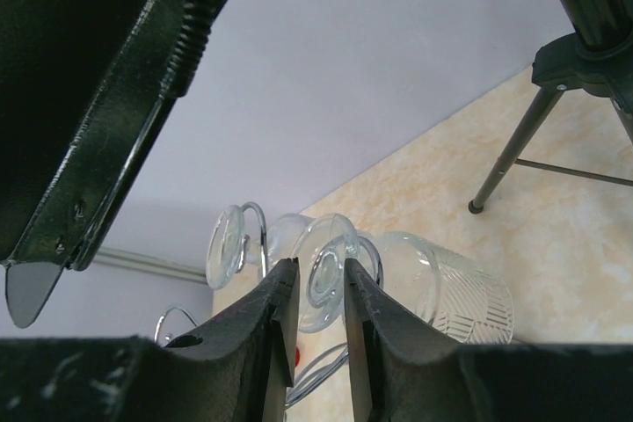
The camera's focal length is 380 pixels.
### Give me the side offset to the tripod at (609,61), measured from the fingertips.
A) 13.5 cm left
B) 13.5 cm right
B) 13.5 cm right

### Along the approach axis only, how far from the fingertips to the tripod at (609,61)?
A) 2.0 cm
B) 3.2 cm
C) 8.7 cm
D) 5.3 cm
C) 8.7 cm

